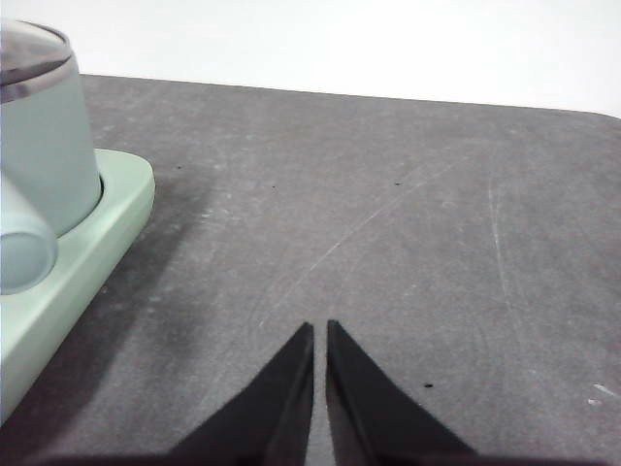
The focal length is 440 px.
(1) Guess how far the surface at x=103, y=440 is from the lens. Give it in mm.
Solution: Depth: 211 millimeters.
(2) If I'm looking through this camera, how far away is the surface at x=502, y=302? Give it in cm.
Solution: The depth is 30.9 centimeters.
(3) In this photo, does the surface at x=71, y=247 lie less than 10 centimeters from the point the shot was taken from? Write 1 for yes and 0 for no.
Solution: 0
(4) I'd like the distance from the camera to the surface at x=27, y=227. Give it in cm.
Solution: Close to 15.1 centimeters.
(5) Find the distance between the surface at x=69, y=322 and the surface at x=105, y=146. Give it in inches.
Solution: I'd say 11.9 inches.
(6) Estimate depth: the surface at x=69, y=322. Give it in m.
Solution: Looks like 0.232 meters.
